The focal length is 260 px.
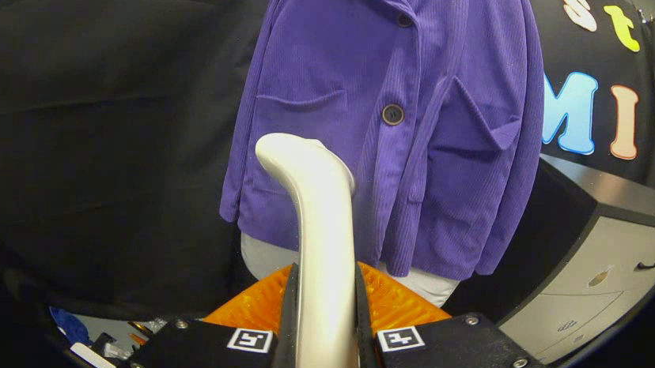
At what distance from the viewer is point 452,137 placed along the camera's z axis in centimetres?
21.2

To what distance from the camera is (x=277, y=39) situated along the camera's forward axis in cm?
28.6

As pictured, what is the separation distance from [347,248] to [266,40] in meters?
0.332

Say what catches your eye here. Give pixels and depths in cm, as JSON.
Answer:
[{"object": "purple corduroy jacket", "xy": [391, 97], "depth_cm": 22.7}, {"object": "garment steamer", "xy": [316, 239], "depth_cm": 12.8}]

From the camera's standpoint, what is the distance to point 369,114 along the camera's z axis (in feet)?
0.827

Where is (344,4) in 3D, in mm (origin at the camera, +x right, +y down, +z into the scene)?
(21, -237, 231)

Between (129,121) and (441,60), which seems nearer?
(441,60)

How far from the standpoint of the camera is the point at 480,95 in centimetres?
20.7

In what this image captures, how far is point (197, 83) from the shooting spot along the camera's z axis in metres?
0.678

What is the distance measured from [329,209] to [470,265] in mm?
214

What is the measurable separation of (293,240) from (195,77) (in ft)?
2.215

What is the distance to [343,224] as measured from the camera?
5.36 inches

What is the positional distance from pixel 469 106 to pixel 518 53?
0.107 meters

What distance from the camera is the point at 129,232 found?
678 mm

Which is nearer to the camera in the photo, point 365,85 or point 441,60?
point 441,60

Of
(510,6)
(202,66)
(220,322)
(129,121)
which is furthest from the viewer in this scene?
(202,66)

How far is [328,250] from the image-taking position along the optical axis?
125 mm

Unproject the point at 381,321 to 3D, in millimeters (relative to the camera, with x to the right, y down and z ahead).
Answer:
(21, 64, 89)
